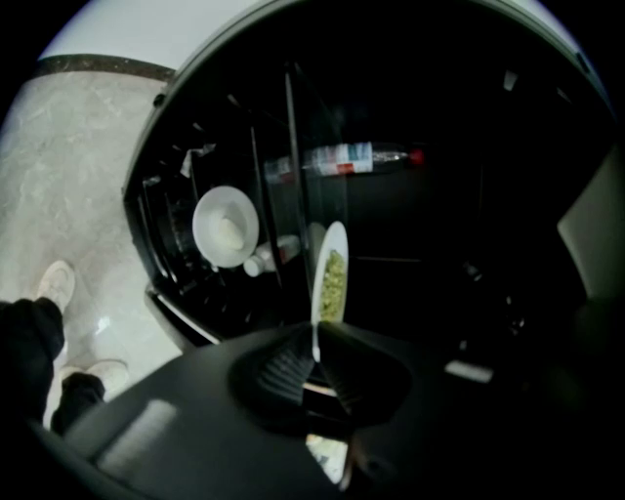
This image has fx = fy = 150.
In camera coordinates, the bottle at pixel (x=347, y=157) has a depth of 252 mm.
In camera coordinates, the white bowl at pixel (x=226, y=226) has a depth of 239 mm.
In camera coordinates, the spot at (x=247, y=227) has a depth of 299 mm.
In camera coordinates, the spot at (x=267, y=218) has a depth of 165 mm.
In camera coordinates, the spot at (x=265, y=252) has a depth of 313 mm.
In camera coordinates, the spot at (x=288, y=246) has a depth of 372 mm.
